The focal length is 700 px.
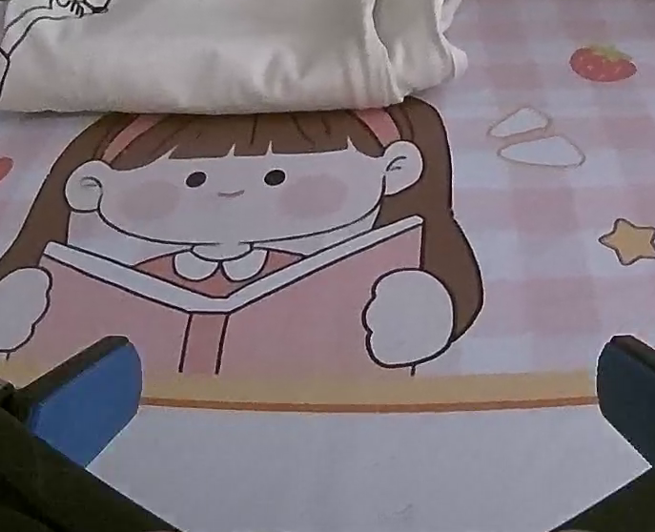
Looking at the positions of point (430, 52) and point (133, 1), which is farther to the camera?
point (133, 1)

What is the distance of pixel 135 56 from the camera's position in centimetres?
33.9

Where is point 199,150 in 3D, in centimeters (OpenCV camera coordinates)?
(-6.3, -5.6, 34.2)

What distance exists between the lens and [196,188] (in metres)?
0.322

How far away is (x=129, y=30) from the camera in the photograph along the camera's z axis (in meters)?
0.352

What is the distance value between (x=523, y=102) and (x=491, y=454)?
0.198 m

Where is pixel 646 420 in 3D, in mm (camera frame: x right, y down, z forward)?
(51, 26, 105)

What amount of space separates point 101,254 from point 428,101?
17.8cm

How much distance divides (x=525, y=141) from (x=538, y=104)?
0.032 metres

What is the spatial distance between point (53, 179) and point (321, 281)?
0.510 ft

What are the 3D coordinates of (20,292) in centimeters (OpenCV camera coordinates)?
(-13.1, 1.4, 28.5)

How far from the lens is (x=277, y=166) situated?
0.327 meters

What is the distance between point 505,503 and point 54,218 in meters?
0.232

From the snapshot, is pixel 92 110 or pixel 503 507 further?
pixel 92 110

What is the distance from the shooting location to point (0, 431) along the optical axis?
0.258 feet

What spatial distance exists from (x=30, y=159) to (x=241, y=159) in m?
0.117

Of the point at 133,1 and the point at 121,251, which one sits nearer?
the point at 121,251

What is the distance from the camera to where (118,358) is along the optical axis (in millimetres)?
117

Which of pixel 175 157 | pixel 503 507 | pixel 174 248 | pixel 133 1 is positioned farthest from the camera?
pixel 133 1

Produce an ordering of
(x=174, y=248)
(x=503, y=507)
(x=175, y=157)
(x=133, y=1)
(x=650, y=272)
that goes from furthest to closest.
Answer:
(x=133, y=1) > (x=175, y=157) > (x=174, y=248) > (x=650, y=272) > (x=503, y=507)

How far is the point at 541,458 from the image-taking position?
0.702ft

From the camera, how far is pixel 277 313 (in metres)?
0.267

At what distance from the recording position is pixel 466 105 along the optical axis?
34.8 centimetres
